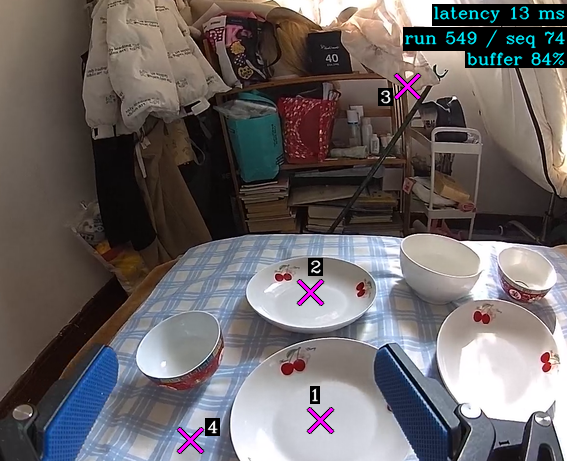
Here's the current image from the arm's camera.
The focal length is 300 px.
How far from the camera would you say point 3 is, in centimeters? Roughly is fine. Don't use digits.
Ninety-two centimetres.
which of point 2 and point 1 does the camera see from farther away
Point 2.
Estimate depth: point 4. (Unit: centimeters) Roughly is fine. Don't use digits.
Twenty-five centimetres.
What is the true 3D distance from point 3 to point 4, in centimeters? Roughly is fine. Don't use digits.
One hundred twelve centimetres.
